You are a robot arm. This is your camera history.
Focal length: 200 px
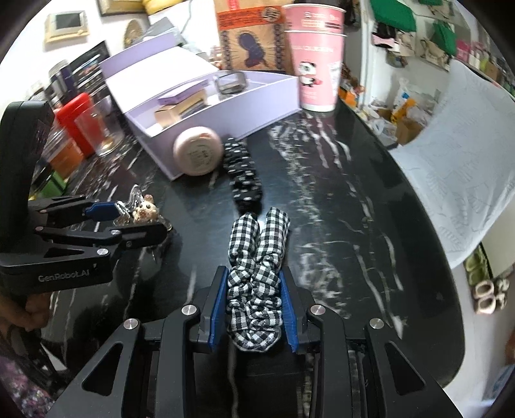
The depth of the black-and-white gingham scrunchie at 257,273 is 108 millimeters.
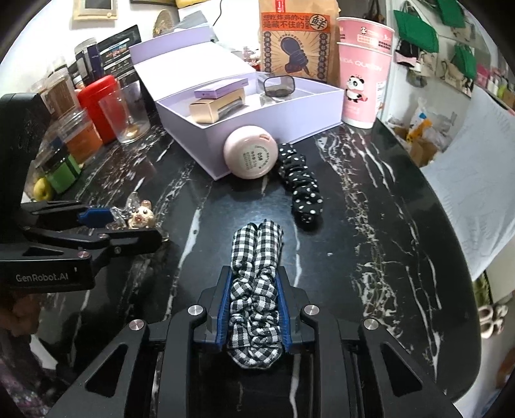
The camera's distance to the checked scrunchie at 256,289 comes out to 95 millimeters.
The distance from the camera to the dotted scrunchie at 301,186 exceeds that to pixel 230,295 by 54 millimeters.
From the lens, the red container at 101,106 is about 232 millimeters away.
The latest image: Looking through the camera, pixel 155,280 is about 134 millimeters away.
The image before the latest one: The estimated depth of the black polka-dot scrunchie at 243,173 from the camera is 160 millimeters.
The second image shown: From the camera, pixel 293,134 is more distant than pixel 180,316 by 150 millimeters.
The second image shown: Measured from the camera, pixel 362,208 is 159 millimeters away.
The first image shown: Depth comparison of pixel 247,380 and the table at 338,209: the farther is the table at 338,209.
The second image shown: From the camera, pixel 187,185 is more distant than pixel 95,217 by 64 millimeters.
